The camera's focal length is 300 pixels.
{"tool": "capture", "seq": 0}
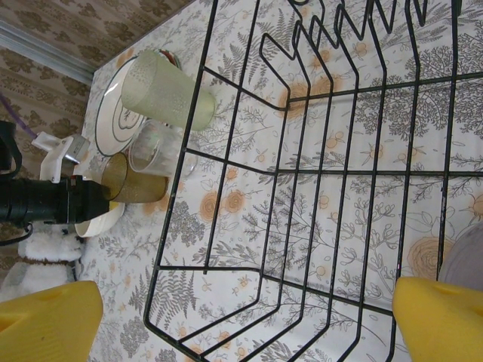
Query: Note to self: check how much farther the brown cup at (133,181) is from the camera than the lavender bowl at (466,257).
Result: 9.0 inches.
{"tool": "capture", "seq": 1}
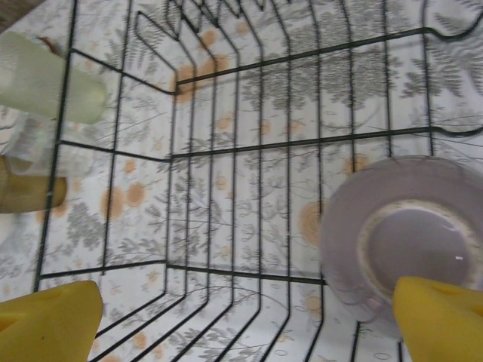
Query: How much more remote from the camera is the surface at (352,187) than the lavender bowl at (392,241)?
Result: 1.3 inches.
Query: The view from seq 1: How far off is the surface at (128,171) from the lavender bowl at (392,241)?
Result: 12.2 inches.
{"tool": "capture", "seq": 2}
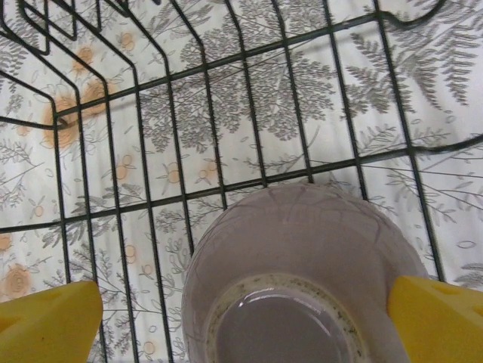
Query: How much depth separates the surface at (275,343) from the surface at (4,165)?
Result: 7.0 inches.
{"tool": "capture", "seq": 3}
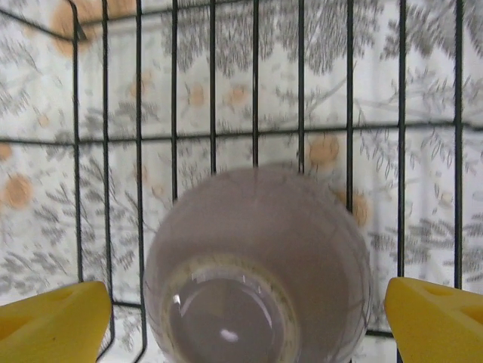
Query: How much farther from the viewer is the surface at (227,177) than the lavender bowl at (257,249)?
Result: 1.3 inches.
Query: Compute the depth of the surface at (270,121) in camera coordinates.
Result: 7.5 inches.
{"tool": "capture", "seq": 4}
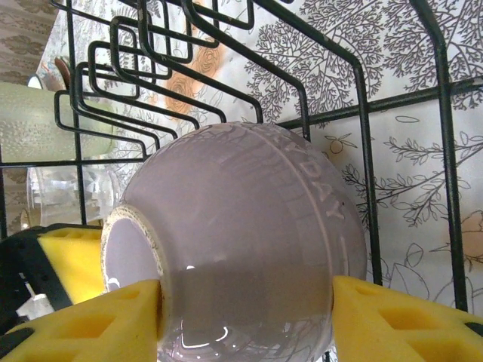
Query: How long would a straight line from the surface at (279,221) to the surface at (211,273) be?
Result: 0.9 inches.
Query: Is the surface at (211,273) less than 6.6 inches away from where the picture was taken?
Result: Yep.
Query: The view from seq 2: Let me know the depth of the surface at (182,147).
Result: 8.4 inches.
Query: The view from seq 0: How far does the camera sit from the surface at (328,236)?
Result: 11.4 inches.
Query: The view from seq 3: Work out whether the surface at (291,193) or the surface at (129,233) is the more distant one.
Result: The surface at (129,233).
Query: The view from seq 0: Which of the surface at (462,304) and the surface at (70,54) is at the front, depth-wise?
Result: The surface at (462,304).
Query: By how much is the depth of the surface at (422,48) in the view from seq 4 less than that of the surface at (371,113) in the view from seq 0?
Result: 6.8 inches.
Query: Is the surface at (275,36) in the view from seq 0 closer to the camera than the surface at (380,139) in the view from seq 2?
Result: Nope.
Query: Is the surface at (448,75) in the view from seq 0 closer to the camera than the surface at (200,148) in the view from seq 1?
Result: Yep.
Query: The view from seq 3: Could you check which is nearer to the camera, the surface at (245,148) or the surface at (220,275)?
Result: The surface at (220,275).
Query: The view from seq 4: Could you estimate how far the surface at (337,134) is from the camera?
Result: 5.7 inches.
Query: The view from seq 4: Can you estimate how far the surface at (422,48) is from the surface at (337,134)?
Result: 1.9 inches.
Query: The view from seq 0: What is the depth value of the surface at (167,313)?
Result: 16.0 inches.
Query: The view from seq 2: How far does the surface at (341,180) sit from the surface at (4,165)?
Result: 11.5 inches.
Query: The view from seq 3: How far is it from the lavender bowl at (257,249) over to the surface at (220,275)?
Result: 0.6 inches.
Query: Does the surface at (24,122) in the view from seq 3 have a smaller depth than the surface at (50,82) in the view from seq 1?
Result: Yep.
